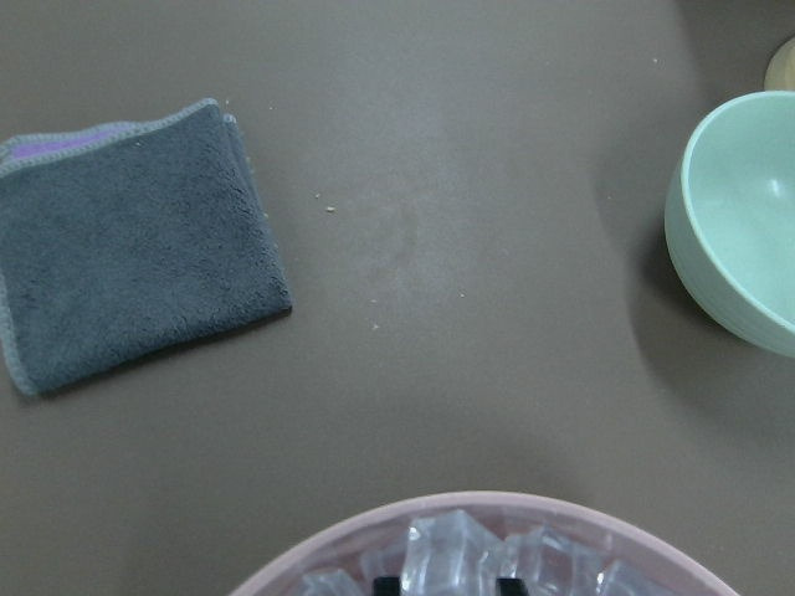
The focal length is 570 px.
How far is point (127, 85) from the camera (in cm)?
31.7
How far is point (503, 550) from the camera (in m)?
0.168
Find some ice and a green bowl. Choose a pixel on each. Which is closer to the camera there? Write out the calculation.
Ice: pixel (454, 555), depth: about 16.8 cm
Green bowl: pixel (729, 207), depth: about 30.2 cm
Comparison: 16.8 < 30.2
Closer to the camera: ice
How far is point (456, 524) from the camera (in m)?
0.166
